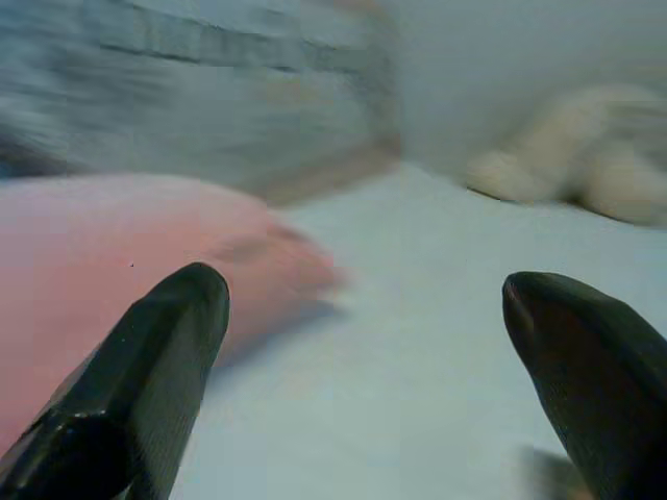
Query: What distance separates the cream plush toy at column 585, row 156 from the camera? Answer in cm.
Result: 92.5 cm
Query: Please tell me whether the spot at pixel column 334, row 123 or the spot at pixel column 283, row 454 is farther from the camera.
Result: The spot at pixel column 334, row 123
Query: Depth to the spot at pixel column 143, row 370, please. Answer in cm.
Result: 6.2 cm
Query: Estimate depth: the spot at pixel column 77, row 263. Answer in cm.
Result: 28.2 cm
